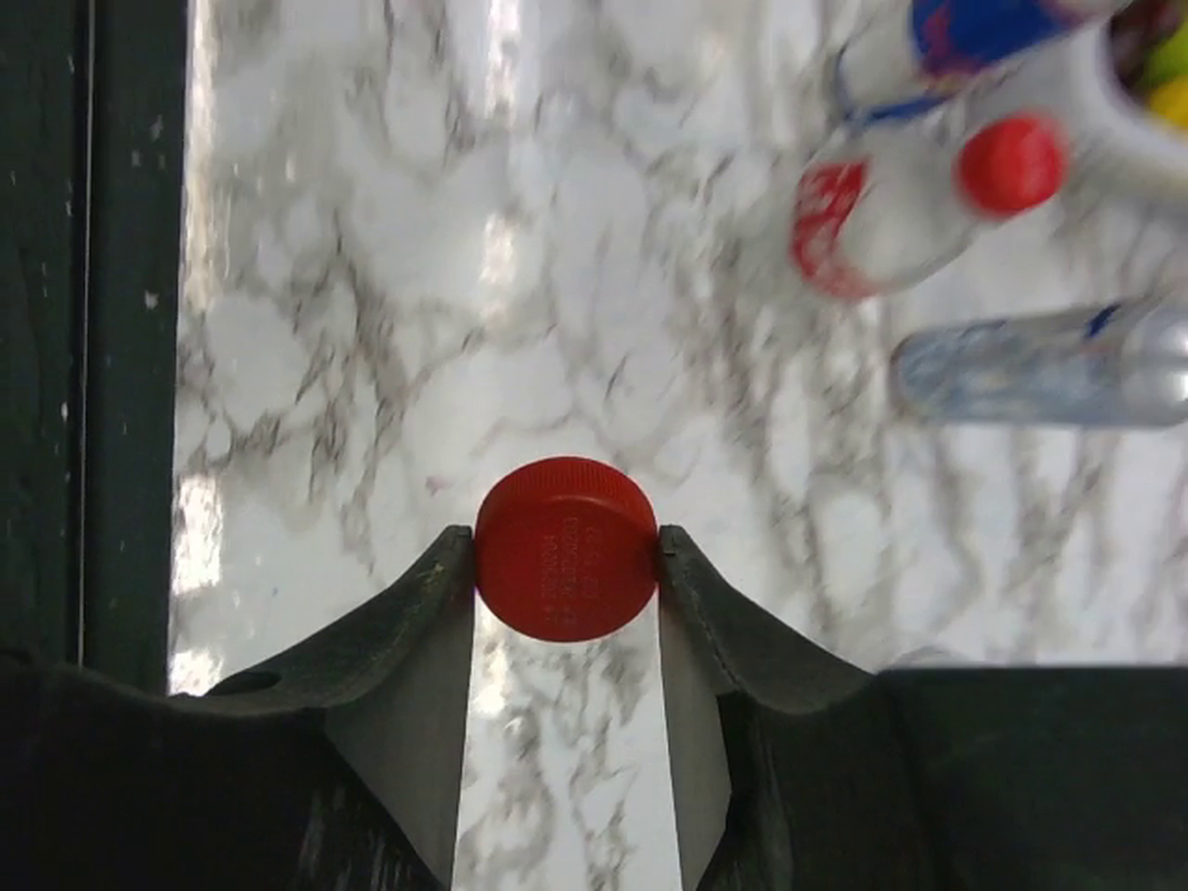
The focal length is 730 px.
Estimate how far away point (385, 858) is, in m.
0.077
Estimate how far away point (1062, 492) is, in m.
0.440
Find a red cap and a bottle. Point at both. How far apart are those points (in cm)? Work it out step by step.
Red cap: pixel (567, 533), depth ≈ 14.0 cm
Bottle: pixel (1107, 366), depth ≈ 27.7 cm
Gap across the image ≈ 20.7 cm
Depth gap = 27.7 - 14.0 = 13.7 cm
Total distance = √(gap across the image² + depth gap²) = √(20.7² + 13.7²) = 24.8 cm
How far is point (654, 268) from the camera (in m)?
0.357
